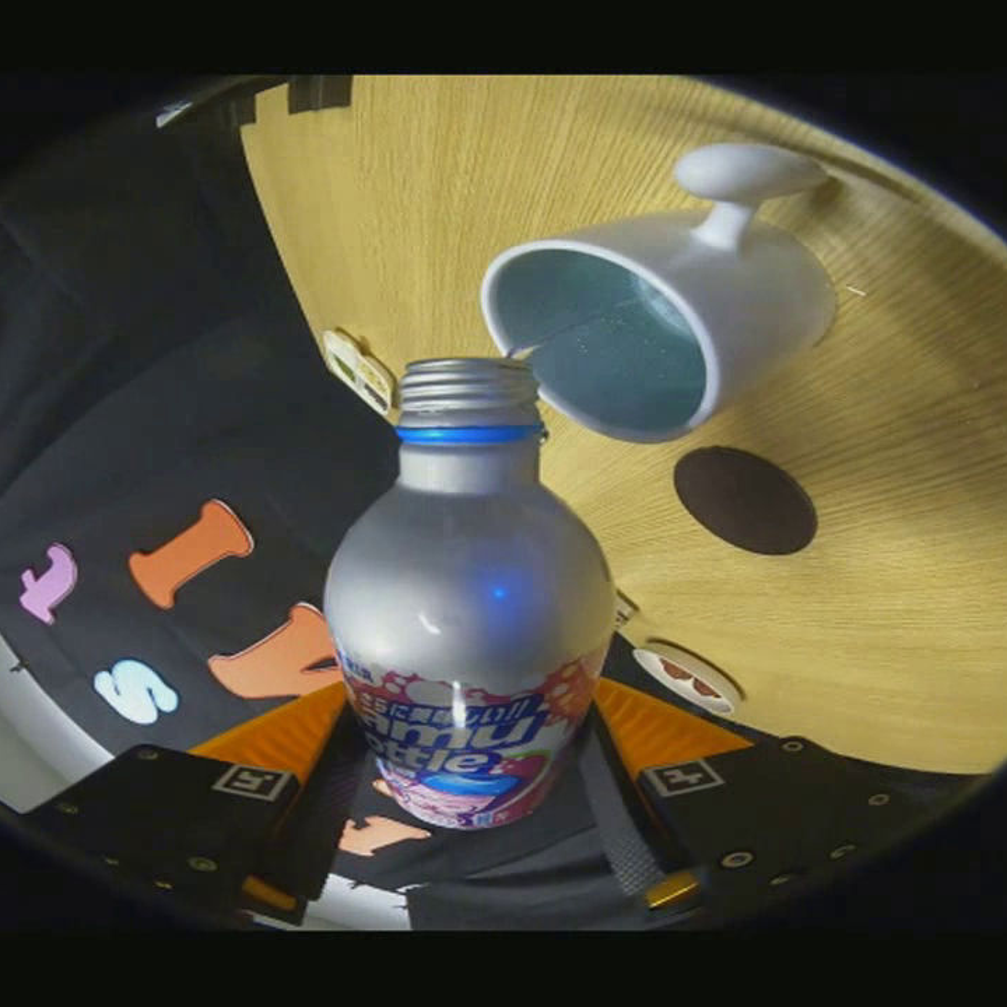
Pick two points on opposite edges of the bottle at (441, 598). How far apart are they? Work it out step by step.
True size ~ 5.9 cm
Edges: (331, 630), (601, 552)
Size in pixels = sqrt((601 - 331)**2 + (630 - 552)**2) = 281 px
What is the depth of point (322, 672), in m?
0.63
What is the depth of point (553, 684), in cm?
8.6
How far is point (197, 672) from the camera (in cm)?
59.1
